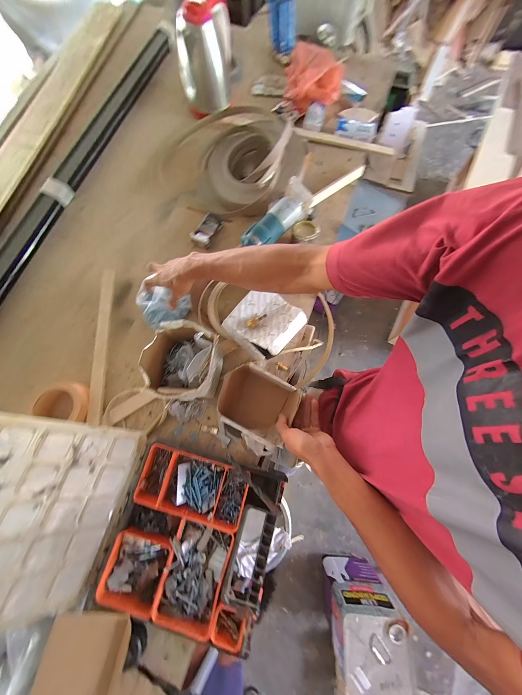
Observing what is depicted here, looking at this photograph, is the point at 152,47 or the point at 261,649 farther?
the point at 261,649

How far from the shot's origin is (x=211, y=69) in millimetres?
705

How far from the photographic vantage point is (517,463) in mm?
173

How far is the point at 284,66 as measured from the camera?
84.7cm

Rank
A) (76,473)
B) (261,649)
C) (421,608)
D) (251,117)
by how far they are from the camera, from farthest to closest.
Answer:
(261,649) → (251,117) → (76,473) → (421,608)

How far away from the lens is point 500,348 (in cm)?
20.1

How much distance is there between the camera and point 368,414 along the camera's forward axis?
38.8cm

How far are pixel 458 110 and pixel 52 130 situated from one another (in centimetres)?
271.3

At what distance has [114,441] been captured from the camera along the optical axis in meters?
0.446

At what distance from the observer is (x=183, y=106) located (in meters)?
0.784

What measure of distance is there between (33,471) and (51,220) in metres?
0.693

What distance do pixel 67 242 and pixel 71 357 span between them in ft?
1.153

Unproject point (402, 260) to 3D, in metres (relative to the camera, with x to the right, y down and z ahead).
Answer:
(0.150, -0.091, 0.237)

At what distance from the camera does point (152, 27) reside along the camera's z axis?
83.4 centimetres

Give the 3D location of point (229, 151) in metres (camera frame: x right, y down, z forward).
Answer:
(-0.095, -0.591, 0.676)

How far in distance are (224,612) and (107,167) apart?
46.88 inches

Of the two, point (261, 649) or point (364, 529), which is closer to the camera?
point (364, 529)

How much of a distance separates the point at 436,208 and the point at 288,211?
0.437 m

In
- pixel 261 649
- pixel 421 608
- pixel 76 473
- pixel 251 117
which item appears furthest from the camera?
pixel 261 649

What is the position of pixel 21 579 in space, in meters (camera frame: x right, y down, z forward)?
(-0.374, 0.364, 0.351)

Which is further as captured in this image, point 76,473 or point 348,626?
point 348,626

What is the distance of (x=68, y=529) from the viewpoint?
1.284 feet

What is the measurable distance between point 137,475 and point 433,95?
3060mm
